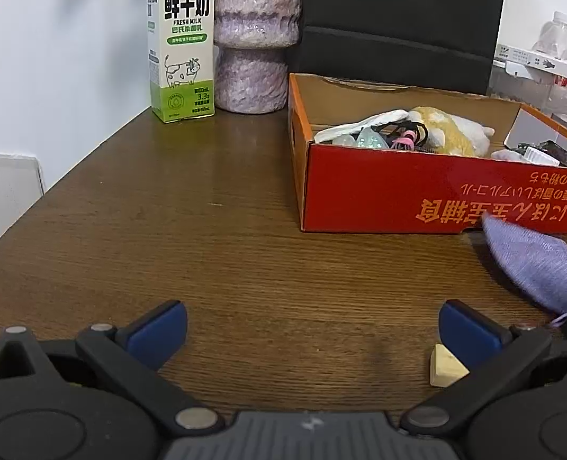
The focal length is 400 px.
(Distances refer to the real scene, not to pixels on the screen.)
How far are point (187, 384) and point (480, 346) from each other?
0.456 feet

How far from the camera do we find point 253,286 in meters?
0.244

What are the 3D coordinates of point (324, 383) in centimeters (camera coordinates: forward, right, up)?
(18.7, 1.9, -7.7)

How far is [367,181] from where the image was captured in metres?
0.267

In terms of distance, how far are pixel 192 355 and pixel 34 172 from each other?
770 mm

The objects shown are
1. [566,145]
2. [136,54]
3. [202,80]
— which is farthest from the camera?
[136,54]

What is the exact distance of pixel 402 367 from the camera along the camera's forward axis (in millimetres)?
195

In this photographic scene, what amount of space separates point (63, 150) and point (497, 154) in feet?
2.533

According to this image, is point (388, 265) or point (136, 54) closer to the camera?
point (388, 265)

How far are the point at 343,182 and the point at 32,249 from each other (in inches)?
9.40

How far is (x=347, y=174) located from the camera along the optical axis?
10.40 inches

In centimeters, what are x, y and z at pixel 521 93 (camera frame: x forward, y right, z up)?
(46.2, 33.5, 19.2)

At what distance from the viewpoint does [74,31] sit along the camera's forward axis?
0.578m

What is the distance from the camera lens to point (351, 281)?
25.3 cm

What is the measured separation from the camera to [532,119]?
0.435 meters

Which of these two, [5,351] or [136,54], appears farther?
[136,54]

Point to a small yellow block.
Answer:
(446, 365)

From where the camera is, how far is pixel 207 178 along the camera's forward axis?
36.0 cm
